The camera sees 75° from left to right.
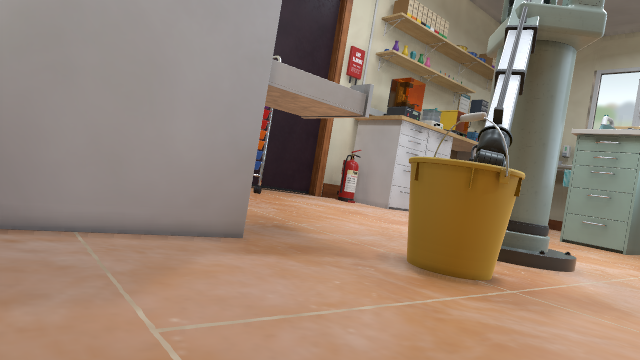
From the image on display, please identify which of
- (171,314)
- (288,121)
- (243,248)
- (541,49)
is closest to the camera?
(171,314)

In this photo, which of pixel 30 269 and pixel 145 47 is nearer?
pixel 30 269

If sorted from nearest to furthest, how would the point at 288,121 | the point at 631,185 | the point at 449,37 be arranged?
1. the point at 631,185
2. the point at 288,121
3. the point at 449,37

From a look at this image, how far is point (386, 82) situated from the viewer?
4477mm

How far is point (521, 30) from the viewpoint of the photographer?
128.3 cm

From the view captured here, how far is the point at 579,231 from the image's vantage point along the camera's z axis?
307.9 centimetres

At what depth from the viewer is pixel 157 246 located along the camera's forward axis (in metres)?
0.77

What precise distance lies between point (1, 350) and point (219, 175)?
64.3 cm

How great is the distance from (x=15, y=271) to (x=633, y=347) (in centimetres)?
86.2

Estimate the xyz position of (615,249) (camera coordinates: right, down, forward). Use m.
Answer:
(2.080, 0.489, 2.933)

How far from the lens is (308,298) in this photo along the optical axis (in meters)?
0.60

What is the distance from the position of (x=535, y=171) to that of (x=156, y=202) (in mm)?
1243

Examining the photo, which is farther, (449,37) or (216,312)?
(449,37)

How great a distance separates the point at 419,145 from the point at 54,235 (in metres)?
3.60

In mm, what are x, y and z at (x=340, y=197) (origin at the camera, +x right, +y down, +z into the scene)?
(190, 162, 3867)

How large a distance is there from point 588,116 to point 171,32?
635.4 cm

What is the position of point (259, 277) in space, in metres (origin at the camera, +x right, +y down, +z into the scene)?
(-0.097, 0.157, 0.671)

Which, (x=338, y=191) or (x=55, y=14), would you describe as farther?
(x=338, y=191)

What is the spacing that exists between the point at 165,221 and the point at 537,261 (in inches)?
45.16

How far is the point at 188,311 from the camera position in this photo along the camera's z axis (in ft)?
1.55

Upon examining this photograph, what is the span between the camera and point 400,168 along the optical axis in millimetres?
3863

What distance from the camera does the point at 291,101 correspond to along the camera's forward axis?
4.013 feet

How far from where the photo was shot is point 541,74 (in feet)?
4.78
